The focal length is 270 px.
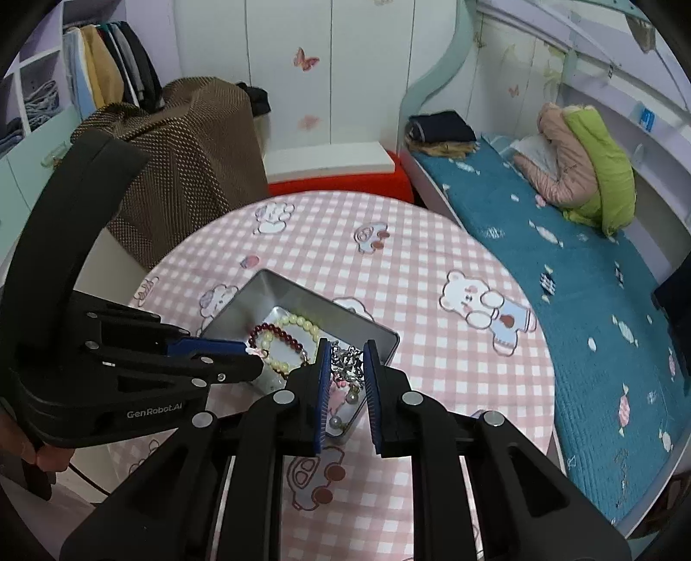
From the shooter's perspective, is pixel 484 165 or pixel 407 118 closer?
pixel 484 165

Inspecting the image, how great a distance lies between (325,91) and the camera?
1.087 meters

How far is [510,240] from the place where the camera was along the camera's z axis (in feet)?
2.546

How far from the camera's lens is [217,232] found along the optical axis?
1.260ft

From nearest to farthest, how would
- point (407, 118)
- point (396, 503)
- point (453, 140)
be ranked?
1. point (396, 503)
2. point (453, 140)
3. point (407, 118)

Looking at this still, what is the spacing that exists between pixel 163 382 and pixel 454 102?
64.52 inches

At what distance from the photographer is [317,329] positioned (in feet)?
0.890

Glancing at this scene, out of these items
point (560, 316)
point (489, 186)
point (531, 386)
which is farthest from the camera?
point (489, 186)

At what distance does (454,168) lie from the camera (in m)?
1.073

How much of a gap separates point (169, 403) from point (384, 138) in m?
1.543

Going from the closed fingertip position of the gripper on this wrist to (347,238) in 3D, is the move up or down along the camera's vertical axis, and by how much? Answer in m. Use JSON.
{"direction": "up", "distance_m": 0.095}

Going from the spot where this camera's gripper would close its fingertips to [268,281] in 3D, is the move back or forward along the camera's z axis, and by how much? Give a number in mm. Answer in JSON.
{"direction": "forward", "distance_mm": 125}

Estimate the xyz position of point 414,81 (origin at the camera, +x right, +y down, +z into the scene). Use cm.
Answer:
(36.3, -103.9, 107.2)

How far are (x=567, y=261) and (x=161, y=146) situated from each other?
133.1cm

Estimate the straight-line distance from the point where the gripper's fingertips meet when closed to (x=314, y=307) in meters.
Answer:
0.119

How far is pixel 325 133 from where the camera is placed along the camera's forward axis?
4.175 ft

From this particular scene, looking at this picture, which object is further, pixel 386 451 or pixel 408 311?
pixel 408 311

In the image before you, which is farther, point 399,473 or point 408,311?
point 408,311

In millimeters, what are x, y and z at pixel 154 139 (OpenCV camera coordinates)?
(-494, -368, 487)

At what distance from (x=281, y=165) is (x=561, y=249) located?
1264mm

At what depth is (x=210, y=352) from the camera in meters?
0.135

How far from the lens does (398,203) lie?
41.6 centimetres

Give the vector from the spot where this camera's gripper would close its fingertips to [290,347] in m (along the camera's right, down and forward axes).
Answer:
(-0.057, 0.031, 0.135)

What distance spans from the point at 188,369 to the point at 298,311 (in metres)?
0.173

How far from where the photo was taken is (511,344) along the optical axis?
0.843ft

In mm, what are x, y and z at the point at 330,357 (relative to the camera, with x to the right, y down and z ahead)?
(-6, 33, 111)

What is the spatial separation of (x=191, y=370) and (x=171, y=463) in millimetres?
65
